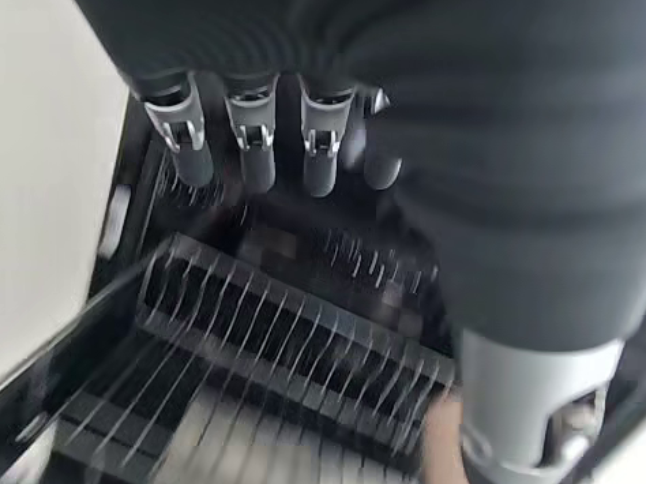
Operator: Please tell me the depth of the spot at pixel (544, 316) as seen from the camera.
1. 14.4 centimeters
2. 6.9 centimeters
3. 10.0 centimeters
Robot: 2.
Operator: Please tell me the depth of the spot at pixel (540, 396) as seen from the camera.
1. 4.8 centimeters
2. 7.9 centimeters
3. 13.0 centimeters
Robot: 2.
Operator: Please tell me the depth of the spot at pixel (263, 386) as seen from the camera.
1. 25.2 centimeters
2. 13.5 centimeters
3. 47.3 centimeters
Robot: 3.
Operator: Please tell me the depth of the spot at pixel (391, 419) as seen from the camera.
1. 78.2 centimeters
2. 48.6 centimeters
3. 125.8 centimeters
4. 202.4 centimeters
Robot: 2.
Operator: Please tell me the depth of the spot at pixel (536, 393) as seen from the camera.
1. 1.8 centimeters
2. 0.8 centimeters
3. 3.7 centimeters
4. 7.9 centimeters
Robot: 4.
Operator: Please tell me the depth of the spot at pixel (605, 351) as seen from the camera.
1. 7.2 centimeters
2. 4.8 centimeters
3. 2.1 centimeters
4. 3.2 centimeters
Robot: 1.
